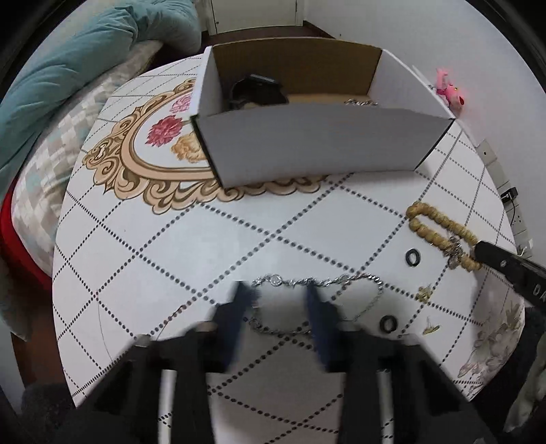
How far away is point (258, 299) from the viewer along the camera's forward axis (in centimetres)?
12.6

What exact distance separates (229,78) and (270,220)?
0.485 ft

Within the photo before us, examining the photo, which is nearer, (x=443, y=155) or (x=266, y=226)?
(x=266, y=226)

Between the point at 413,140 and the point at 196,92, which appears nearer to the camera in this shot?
the point at 196,92

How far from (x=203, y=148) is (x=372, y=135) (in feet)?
0.34

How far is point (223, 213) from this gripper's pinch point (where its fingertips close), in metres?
0.06

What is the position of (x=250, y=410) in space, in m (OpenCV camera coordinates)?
(-0.016, 0.116, 0.100)

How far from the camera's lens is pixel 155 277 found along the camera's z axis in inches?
5.10

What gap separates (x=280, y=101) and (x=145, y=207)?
15.3cm

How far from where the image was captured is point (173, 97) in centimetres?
20.0

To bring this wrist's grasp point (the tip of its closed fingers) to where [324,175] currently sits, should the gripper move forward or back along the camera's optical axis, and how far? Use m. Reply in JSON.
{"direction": "forward", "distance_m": 0.025}

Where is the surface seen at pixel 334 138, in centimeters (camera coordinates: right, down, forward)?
(3.7, -5.7, 11.6)

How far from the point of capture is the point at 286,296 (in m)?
0.13

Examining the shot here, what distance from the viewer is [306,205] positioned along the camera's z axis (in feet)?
0.48

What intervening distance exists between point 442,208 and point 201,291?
212 millimetres

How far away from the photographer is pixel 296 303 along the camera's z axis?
125 millimetres

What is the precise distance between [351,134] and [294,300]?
109 mm

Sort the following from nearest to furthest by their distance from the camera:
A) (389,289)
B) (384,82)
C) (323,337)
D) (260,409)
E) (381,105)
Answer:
(323,337), (260,409), (389,289), (384,82), (381,105)

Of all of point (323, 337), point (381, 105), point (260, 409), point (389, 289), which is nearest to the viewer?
point (323, 337)

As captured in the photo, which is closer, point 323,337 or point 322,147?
point 323,337

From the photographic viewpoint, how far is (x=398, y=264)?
0.13 metres

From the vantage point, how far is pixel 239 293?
103mm

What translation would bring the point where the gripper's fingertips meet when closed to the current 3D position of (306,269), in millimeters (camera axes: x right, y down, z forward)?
(20, -11, 1)

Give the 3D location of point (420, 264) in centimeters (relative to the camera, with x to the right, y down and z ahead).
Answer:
(11.1, 2.5, 13.1)

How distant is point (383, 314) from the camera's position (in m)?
0.12

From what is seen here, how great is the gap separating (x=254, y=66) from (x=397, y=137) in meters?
0.14

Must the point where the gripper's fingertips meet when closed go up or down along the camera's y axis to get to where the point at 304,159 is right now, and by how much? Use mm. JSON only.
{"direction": "up", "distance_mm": 83}
